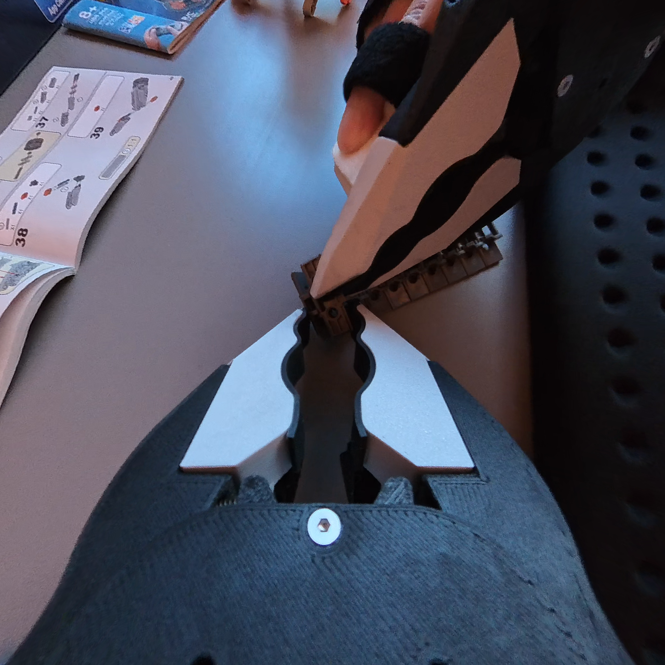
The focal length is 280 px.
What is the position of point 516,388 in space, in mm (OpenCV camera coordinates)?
(94, 29, 142)

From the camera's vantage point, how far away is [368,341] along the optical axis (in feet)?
0.343

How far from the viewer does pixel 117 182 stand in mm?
197

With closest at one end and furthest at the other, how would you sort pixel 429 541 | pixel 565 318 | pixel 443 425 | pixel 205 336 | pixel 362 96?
1. pixel 429 541
2. pixel 443 425
3. pixel 362 96
4. pixel 565 318
5. pixel 205 336

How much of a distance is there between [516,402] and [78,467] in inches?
8.86

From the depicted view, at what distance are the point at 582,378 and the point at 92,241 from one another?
0.289m

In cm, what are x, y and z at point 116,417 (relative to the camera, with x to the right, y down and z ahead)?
(-11.6, 4.6, 15.0)

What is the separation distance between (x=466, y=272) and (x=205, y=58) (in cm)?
28.6

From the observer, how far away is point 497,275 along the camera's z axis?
0.530 feet

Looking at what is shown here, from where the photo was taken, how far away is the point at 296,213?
0.184 meters

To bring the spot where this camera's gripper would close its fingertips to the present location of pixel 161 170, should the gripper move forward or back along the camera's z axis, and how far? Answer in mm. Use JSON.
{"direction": "forward", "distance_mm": 50}

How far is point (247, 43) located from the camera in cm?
24.2

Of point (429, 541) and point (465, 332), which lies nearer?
point (429, 541)

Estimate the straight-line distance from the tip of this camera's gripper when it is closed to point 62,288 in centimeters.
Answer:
17.3

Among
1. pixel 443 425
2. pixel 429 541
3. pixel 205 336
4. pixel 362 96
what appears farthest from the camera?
pixel 205 336

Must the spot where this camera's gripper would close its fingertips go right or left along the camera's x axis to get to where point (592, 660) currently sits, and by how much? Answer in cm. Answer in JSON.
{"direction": "right", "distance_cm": 3.7}

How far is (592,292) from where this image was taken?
132 millimetres

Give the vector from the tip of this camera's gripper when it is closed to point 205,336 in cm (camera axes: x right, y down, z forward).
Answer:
(-7.3, 1.7, 0.8)

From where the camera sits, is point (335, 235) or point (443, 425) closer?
point (443, 425)

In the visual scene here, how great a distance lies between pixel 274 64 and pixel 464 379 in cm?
28.6

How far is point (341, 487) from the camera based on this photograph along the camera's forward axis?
133 mm

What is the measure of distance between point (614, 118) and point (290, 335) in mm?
226

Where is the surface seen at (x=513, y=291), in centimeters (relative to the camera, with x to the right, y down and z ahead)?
(10.3, -2.3, 15.8)

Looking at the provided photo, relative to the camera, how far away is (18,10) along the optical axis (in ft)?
0.775

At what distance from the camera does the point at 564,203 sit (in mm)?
150

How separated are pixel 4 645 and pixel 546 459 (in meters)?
0.252

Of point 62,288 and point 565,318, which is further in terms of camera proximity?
point 62,288
